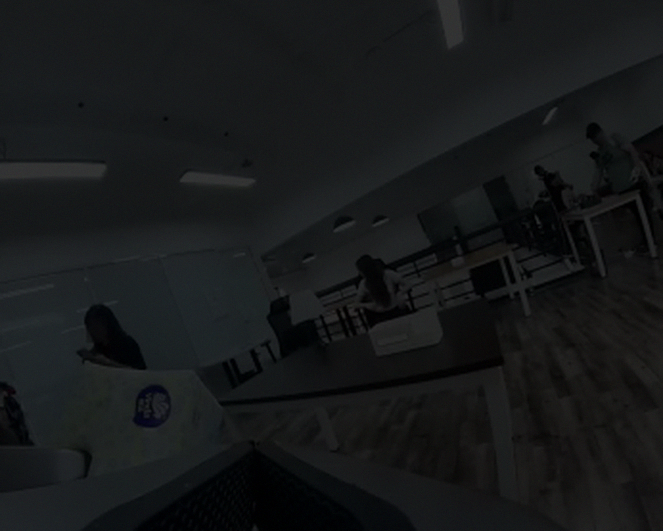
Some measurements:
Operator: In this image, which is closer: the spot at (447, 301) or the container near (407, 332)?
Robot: container near (407, 332)
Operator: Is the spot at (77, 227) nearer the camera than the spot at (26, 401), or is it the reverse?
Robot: spot at (26, 401)
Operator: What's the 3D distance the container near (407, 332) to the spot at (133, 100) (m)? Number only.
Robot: 3.31
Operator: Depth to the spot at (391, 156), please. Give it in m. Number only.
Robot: 4.14
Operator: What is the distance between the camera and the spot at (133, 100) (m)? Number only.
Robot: 2.39
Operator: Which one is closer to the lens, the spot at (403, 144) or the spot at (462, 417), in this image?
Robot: spot at (462, 417)
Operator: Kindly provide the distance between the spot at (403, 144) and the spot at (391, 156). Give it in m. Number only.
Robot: 0.22
